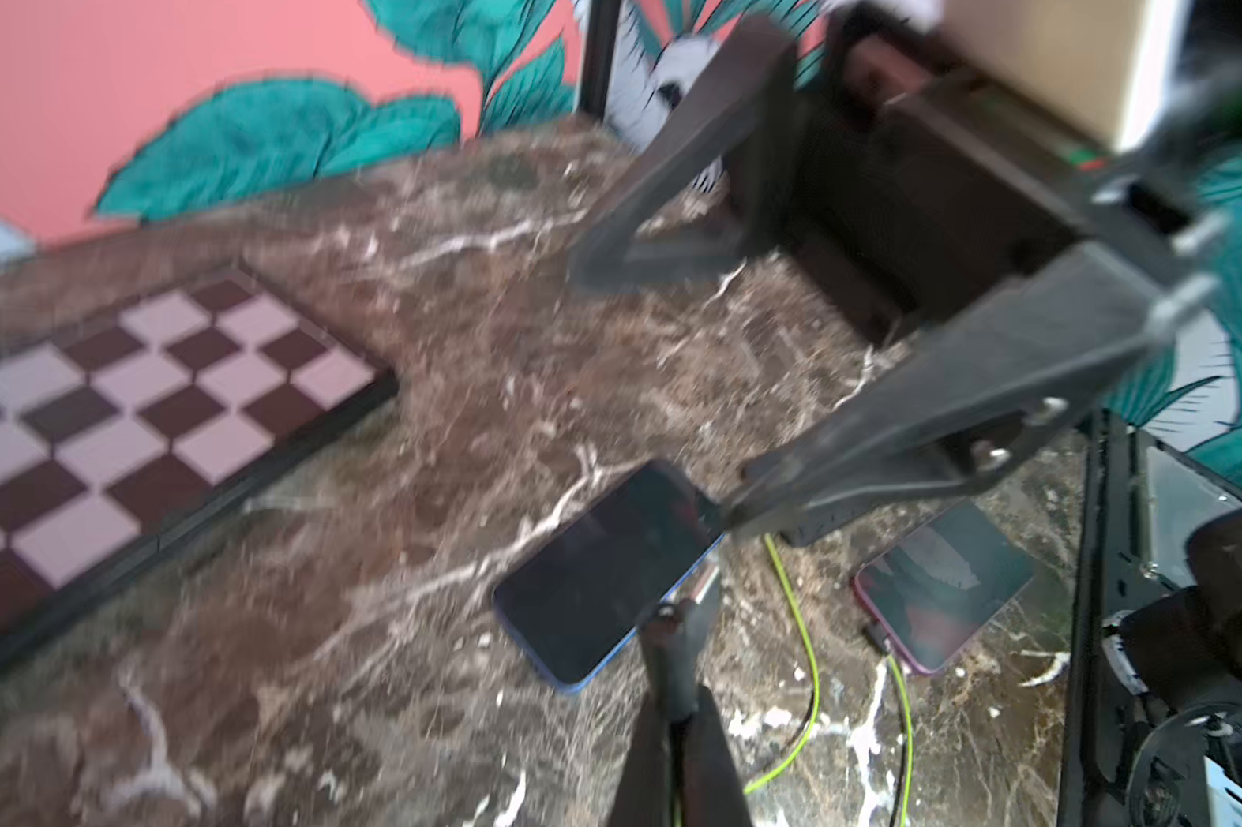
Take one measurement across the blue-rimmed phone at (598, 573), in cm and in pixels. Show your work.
Real size ≈ 14.7 cm
Edge pixels: (523, 653), (688, 480)
Size in pixels = √((688 - 523)² + (653 - 480)²) = 239 px
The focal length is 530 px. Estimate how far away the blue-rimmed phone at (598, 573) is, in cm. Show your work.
Distance = focal length · real size / size in pixels = 530 · 14.7 / 239 = 32.6 cm
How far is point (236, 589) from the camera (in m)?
0.267
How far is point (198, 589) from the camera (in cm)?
26.3
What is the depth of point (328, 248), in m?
0.432
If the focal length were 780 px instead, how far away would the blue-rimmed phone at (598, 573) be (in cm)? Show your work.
Distance = focal length · real size / size in pixels = 780 · 14.7 / 239 = 48.0 cm
